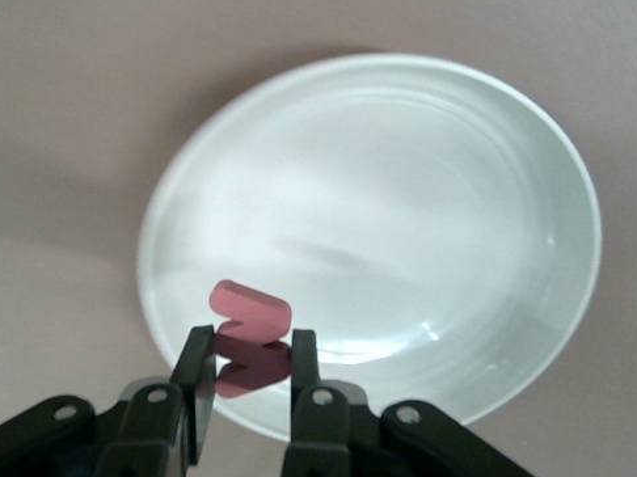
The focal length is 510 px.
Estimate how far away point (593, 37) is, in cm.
20.8
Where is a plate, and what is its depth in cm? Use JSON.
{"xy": [397, 194], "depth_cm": 22.7}
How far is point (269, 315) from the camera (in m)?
0.146
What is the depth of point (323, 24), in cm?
20.2
